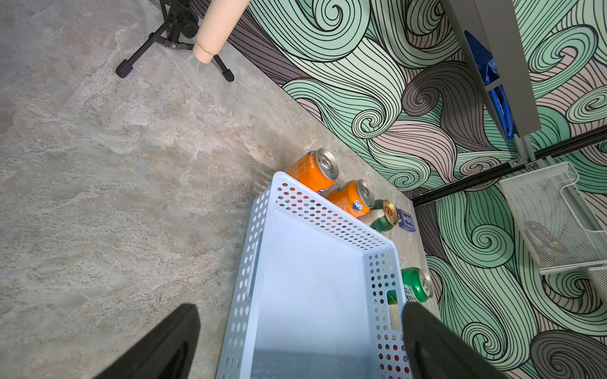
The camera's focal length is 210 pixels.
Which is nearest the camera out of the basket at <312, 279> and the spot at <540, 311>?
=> The basket at <312, 279>.
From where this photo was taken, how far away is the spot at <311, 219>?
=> 399 millimeters.
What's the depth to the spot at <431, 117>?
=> 642 millimeters.
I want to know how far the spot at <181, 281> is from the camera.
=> 248 millimeters.
